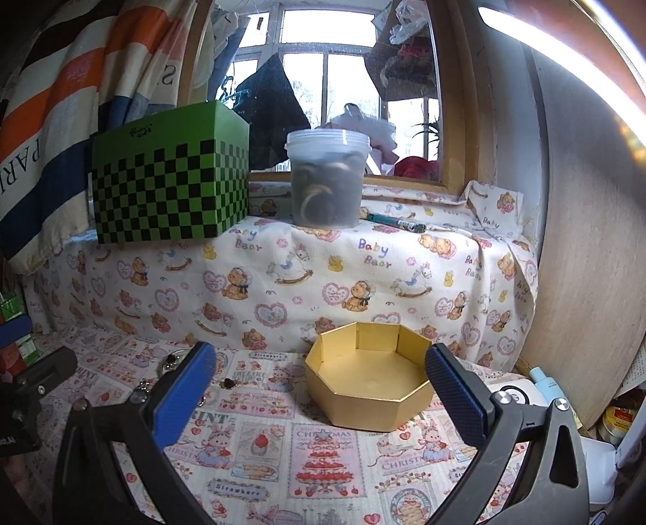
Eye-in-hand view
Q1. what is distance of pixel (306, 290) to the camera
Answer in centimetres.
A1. 26.1 cm

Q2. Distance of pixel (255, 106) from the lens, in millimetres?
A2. 546 mm

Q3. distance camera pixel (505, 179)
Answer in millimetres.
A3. 300 mm

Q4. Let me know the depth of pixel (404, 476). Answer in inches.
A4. 5.0 in

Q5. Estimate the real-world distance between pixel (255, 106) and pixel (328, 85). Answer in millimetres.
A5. 1099 mm

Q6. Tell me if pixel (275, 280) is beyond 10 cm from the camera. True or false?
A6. True

